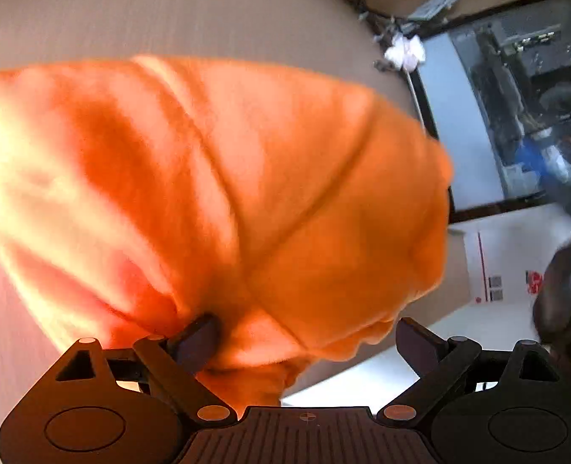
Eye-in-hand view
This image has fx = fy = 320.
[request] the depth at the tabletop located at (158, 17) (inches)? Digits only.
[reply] 6.6
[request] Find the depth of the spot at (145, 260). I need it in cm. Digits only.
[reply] 11.5
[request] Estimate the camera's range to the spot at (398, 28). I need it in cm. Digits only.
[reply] 47.7
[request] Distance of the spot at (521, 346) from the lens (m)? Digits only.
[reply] 0.076
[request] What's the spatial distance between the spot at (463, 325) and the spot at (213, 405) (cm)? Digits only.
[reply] 64.9
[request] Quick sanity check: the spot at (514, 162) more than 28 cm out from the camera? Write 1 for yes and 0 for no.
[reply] 1
